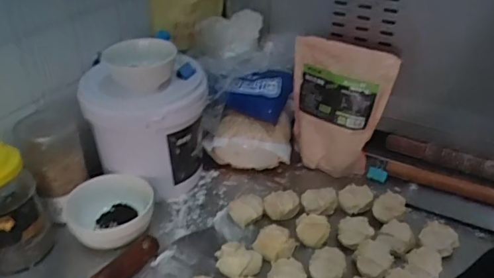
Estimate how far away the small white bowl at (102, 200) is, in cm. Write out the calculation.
Edge pixels: (63, 210), (153, 210)
Real span: about 14.0 cm
Apparent span = 153 - 63 = 90 px
Focal length: about 450 px
Distance = focal length * real span / apparent span = 450 * 14.0 / 90 = 70.0 cm
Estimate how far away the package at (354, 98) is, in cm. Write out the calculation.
Edge pixels: (339, 41), (339, 177)
Real span: about 24.8 cm
Apparent span = 177 - 41 = 136 px
Distance = focal length * real span / apparent span = 450 * 24.8 / 136 = 82.1 cm
